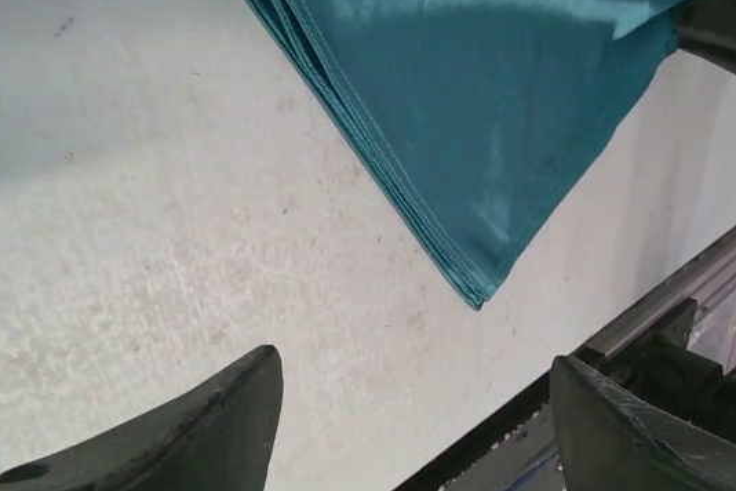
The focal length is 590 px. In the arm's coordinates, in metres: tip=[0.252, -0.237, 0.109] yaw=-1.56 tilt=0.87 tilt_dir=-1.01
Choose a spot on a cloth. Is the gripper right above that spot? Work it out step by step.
Cloth: pixel (476, 65)
Where the gripper would land: (218, 257)
Error right in the picture ≈ 0.137 m
Error up in the picture ≈ 0.056 m
Picture right, in the arm's axes = (cos(yaw), sin(yaw)) = (cos(-1.56), sin(-1.56)) = (0.011, -1.000)
Picture up, in the arm's axes = (-sin(yaw), cos(yaw)) = (1.000, 0.011)
Move = error right * picture right + error up * picture up = 0.137 * (0.011, -1.000) + 0.056 * (1.000, 0.011) = (0.058, -0.136) m
New position = tip + move = (0.252, -0.237) + (0.058, -0.136) = (0.310, -0.373) m
Distance to move = sqrt(0.058^2 + (-0.136)^2) = 0.148 m
Lined up (within 0.02 m)? 0.148 >= 0.02, so no
